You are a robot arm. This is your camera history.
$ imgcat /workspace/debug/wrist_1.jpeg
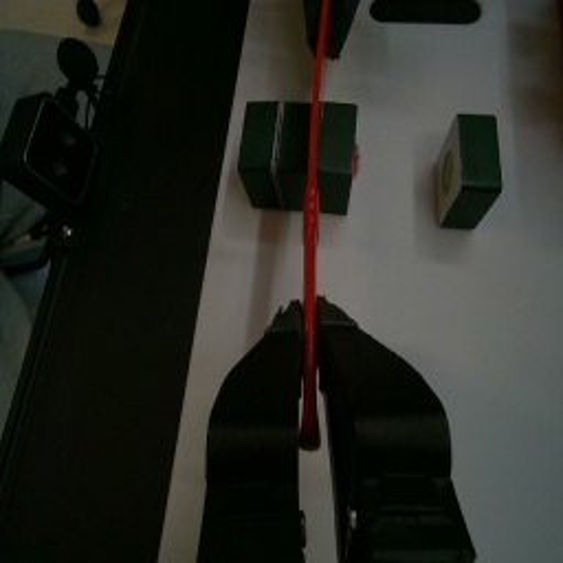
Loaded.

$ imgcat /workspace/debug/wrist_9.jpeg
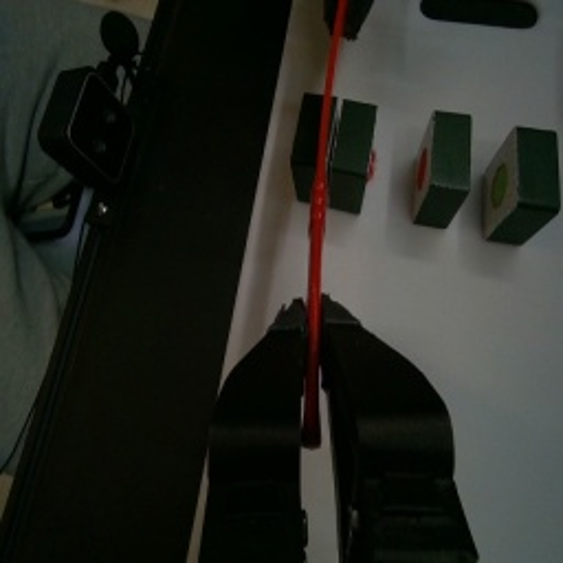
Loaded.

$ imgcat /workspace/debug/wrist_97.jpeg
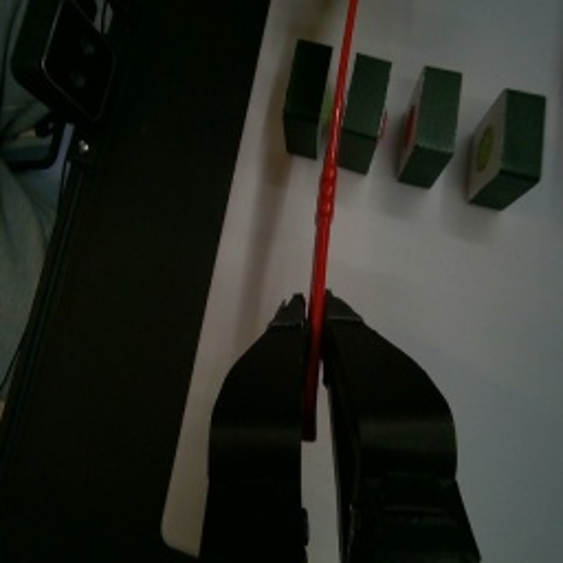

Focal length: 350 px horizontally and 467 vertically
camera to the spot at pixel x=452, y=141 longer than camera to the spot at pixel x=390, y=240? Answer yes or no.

no

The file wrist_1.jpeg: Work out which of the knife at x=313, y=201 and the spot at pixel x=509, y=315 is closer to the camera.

Pretty sure it's the knife at x=313, y=201.

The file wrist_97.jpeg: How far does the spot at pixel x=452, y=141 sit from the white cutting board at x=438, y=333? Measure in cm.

Straight line: 8 centimetres.

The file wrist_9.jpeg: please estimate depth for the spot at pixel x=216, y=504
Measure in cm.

7 centimetres from the camera.

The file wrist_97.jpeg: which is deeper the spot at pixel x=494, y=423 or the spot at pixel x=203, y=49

I think the spot at pixel x=203, y=49.

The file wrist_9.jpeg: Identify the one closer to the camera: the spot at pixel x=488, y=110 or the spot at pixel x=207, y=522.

The nearer one is the spot at pixel x=207, y=522.

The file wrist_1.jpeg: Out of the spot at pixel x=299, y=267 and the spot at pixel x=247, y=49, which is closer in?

The spot at pixel x=299, y=267, by the look of it.

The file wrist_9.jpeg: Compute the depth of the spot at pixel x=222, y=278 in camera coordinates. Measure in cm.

About 22 centimetres.

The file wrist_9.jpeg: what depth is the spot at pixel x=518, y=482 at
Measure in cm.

The depth is 18 centimetres.

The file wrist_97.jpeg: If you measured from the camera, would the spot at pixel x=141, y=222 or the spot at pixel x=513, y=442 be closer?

Should be the spot at pixel x=513, y=442.

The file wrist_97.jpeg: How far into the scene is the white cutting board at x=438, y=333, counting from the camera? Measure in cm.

20 centimetres from the camera.

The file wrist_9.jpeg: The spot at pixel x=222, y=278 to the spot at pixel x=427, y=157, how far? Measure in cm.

~13 centimetres

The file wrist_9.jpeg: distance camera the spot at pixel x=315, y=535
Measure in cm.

Close to 18 centimetres.

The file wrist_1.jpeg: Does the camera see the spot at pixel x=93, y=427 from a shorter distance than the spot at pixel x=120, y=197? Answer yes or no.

yes

